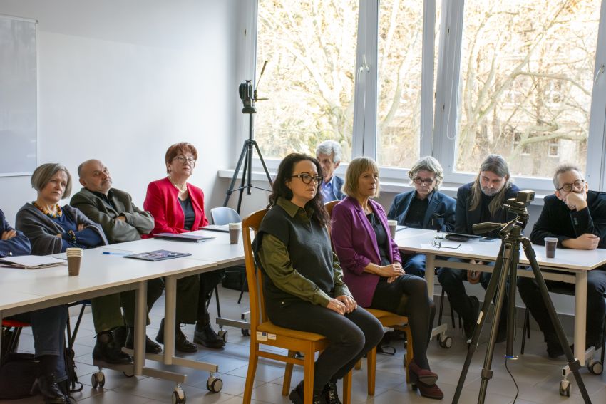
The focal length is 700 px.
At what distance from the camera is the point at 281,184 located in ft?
10.7

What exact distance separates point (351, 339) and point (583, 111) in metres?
3.05

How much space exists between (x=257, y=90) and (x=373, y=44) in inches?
43.6

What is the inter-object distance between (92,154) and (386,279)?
2.51 m

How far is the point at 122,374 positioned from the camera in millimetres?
3760

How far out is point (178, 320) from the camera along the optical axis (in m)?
4.22

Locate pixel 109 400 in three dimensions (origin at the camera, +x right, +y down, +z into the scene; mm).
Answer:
(-937, 959, 3396)

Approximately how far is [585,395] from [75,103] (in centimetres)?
370

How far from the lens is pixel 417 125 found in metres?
5.77

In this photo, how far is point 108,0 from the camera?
16.8 feet

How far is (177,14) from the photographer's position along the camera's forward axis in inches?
228

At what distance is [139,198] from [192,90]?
1.12 m

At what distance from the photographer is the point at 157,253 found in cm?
355

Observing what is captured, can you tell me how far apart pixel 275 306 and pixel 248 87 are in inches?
123

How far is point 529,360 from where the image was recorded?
422 cm

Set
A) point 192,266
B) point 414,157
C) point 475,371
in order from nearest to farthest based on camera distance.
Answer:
point 192,266 → point 475,371 → point 414,157

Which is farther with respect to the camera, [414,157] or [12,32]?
[414,157]

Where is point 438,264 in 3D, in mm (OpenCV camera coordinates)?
(801, 370, 4141)

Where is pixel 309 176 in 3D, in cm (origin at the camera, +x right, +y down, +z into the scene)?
(3, -12, 324)

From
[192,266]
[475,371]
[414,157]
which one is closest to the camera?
[192,266]

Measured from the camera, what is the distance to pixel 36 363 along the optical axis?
335cm

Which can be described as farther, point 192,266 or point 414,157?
point 414,157
